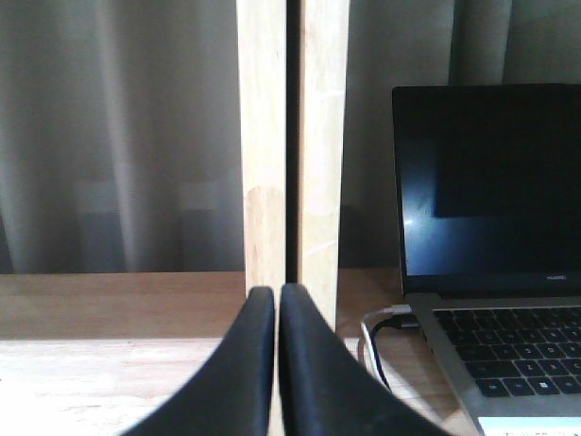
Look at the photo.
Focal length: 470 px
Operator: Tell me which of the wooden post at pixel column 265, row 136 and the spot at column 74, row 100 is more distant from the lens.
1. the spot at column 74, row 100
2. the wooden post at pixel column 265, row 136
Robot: 1
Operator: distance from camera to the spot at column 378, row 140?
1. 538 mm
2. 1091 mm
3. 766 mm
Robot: 1
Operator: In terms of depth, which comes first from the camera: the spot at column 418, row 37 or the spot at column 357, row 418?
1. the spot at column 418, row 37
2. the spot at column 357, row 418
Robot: 2
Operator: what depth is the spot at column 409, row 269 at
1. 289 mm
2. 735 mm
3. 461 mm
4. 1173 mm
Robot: 3
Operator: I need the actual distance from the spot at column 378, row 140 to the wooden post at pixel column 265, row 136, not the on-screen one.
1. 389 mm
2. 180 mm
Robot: 1
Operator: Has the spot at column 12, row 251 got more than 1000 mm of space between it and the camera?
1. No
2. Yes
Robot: 1
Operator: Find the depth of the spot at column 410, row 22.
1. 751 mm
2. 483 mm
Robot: 2
